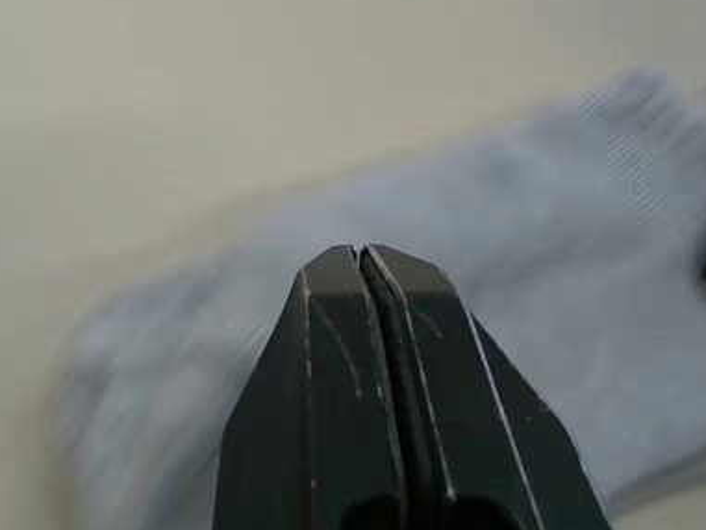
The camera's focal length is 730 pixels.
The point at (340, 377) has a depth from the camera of 6.7 cm.
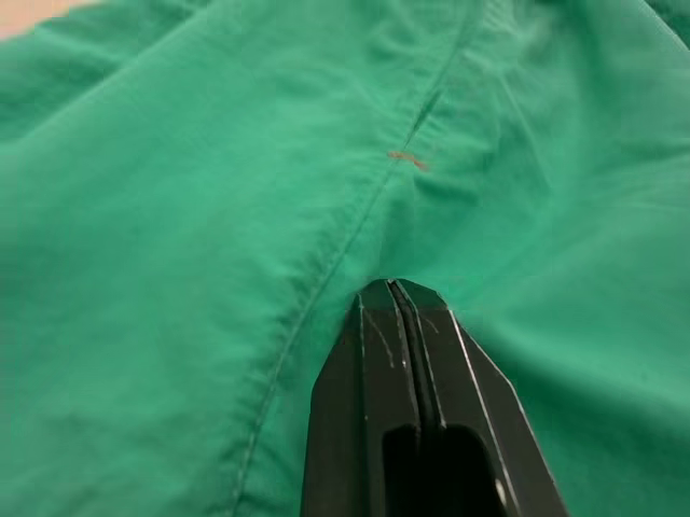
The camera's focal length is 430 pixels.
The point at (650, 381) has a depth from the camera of 7.9 cm.
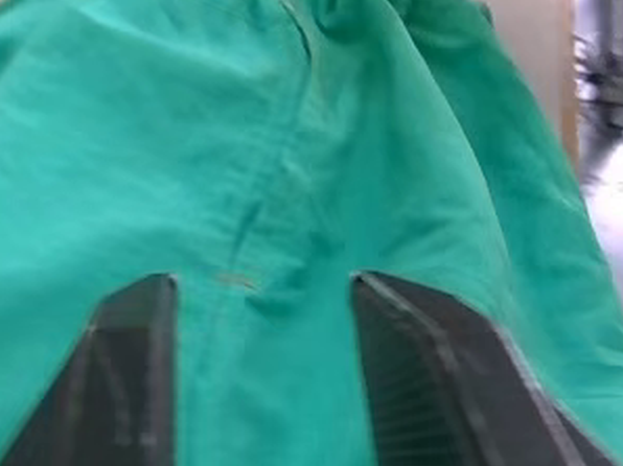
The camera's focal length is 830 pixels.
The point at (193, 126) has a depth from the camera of 25.8 cm.
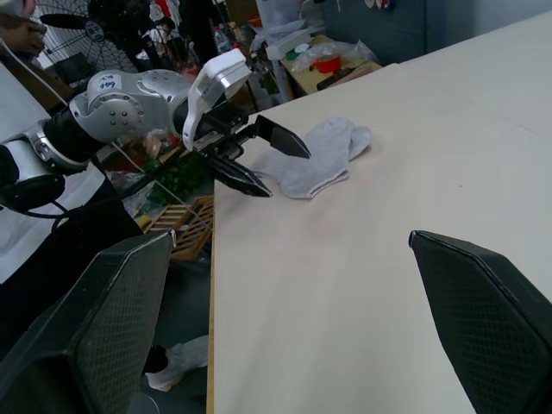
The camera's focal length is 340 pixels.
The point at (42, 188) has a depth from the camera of 34.2 cm.
